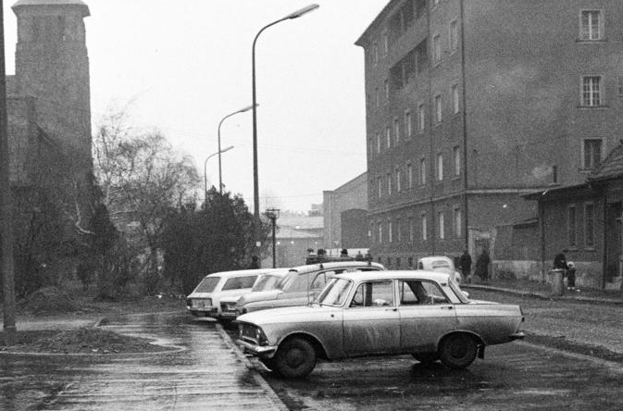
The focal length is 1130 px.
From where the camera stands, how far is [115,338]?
2249 cm

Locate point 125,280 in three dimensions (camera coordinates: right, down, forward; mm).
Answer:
(-6990, 2791, 41863)

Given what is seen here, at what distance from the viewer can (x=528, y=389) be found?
14.3 meters

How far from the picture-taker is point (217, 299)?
28.7 metres

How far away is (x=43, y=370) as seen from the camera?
16548mm

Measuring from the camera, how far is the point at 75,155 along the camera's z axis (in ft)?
212

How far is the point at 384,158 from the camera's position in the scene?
7994 cm

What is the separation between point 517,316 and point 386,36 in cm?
6368

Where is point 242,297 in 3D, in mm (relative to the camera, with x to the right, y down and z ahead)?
(-1691, 2272, 27674)

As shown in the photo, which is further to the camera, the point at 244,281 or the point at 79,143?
the point at 79,143

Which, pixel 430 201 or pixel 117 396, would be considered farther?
pixel 430 201

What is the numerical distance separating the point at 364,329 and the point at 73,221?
29.8m

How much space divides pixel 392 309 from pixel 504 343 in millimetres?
2800

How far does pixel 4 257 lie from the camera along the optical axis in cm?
2010

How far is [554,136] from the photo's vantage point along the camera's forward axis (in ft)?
187

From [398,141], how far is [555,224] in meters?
28.6

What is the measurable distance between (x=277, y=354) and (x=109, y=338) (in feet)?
23.8

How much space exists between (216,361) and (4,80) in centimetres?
623

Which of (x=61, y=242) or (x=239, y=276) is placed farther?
(x=61, y=242)

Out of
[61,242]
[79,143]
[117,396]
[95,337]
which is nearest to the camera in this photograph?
[117,396]

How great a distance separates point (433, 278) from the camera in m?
16.6

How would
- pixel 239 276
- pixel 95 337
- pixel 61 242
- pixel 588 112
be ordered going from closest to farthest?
1. pixel 95 337
2. pixel 239 276
3. pixel 61 242
4. pixel 588 112

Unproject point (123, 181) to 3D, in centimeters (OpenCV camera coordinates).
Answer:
(-822, -104, 4897)
